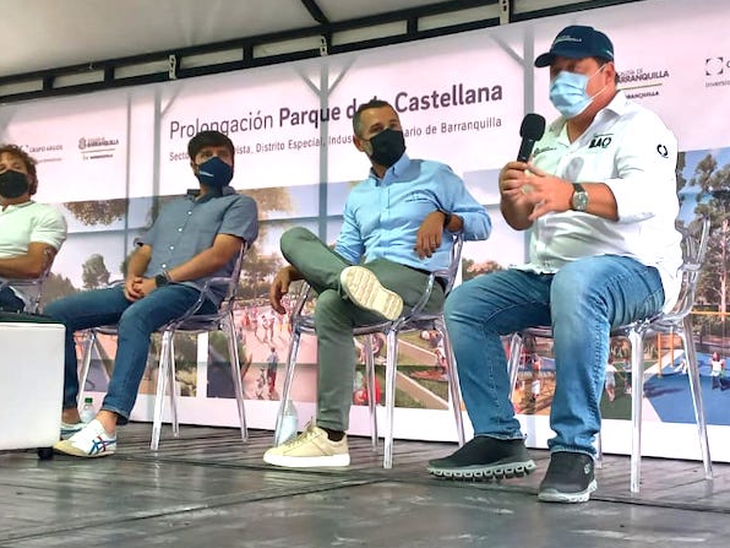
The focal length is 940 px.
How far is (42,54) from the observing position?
526cm

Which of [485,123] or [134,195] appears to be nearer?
[485,123]

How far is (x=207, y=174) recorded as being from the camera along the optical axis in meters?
3.72

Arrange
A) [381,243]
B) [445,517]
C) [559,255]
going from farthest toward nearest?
[381,243] → [559,255] → [445,517]

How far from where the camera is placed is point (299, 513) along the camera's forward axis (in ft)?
6.29

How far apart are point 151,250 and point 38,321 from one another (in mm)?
781

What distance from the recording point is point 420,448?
12.2 ft

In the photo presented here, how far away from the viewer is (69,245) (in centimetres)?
541

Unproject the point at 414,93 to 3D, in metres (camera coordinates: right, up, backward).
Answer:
(0.23, 0.82, -4.26)

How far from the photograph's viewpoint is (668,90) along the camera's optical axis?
3622 mm

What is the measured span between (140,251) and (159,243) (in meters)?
0.14

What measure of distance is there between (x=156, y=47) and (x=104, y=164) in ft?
2.47

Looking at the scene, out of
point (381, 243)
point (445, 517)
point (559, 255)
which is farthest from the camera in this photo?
point (381, 243)

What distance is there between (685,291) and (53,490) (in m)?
1.83

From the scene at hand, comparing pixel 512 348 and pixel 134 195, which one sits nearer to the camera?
pixel 512 348

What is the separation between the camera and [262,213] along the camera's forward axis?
15.5 ft

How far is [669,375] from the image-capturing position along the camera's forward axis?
11.6ft

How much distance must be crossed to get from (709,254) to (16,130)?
13.3ft

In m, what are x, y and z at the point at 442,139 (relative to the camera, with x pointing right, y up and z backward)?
(0.35, 0.60, -4.16)

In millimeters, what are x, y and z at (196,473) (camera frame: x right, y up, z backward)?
(-477, -566, -2664)

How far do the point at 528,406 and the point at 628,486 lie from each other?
4.38ft

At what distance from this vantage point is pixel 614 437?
11.8ft

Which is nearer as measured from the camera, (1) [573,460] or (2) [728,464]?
(1) [573,460]
